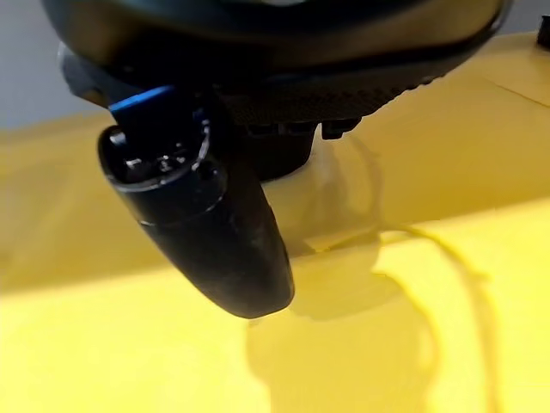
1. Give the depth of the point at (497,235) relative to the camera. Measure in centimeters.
13.6
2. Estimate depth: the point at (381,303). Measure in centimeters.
12.0
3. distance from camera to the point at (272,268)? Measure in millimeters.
69
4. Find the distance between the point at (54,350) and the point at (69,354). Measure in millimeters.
10
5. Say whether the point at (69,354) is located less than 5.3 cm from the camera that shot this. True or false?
False
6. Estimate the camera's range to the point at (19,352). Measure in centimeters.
12.8
